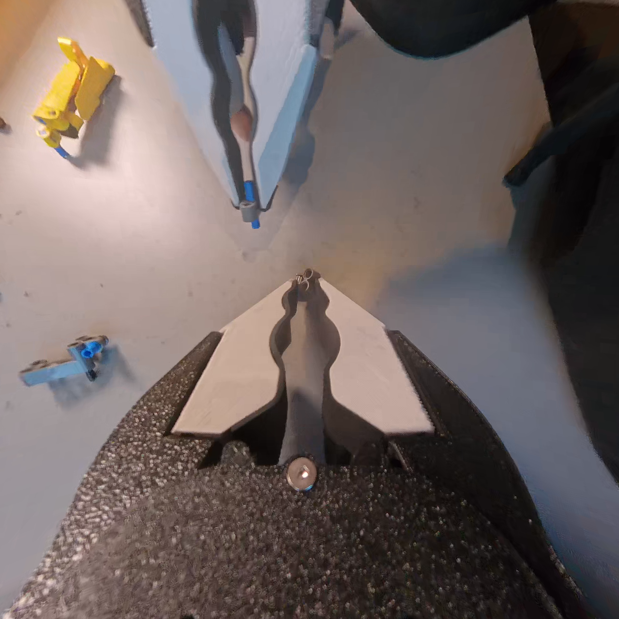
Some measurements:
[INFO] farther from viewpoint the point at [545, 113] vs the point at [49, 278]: The point at [545, 113].
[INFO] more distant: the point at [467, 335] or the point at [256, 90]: The point at [467, 335].
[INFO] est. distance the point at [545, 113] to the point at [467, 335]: 0.174 m.
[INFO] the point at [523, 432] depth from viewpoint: 0.152 m.
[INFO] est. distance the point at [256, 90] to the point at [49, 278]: 0.162 m.
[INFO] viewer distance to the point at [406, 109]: 0.184 m.
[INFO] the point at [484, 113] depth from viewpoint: 0.185 m.
